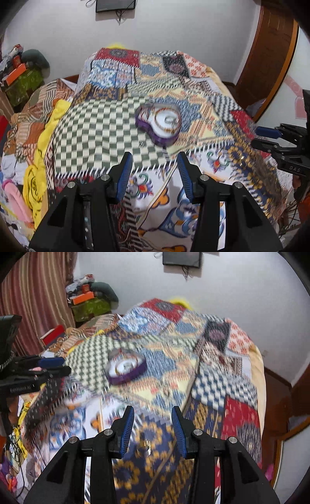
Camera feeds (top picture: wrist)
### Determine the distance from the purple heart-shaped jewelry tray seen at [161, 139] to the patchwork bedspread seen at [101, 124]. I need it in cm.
13.2cm.

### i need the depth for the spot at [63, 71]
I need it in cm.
105.1cm.

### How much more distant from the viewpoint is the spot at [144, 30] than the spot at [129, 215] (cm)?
87.7cm.

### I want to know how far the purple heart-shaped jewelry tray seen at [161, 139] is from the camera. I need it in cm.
22.1cm.

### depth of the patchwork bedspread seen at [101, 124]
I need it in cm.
23.8cm.

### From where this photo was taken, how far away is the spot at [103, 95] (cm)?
32.1cm.

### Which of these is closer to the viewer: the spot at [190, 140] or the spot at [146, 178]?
The spot at [146, 178].

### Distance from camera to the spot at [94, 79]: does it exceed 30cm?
Yes.

